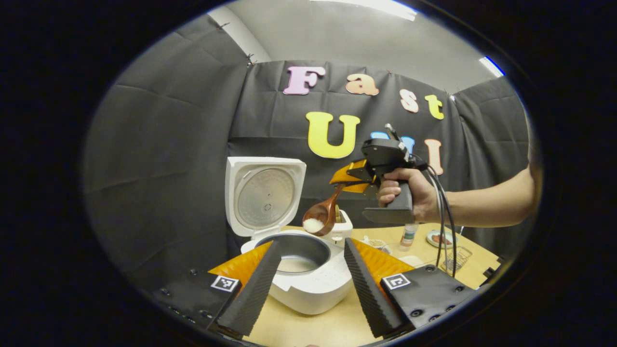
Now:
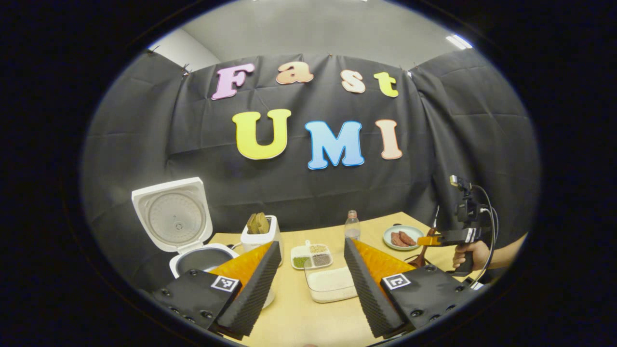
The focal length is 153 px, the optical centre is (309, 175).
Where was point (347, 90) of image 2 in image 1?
[404, 108]
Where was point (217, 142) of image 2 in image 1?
[287, 135]
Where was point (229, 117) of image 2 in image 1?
[301, 114]
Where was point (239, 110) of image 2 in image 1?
[312, 109]
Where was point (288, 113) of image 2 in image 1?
[357, 120]
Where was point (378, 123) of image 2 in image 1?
[427, 142]
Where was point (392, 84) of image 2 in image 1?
[439, 107]
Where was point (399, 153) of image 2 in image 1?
[441, 170]
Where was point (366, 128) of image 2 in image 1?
[417, 144]
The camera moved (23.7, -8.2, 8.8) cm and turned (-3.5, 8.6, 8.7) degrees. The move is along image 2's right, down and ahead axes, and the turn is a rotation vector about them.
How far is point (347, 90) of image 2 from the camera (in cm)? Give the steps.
Match in image 1: (404, 108)
Lens distortion: too large to triangulate
Estimated depth ≈ 88.1 cm
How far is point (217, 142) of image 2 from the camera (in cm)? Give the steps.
Match in image 1: (287, 135)
Lens distortion: too large to triangulate
Estimated depth ≈ 79.2 cm
